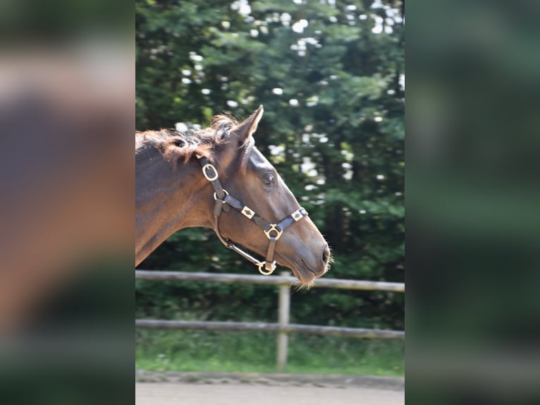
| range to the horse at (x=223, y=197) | 2.750m |
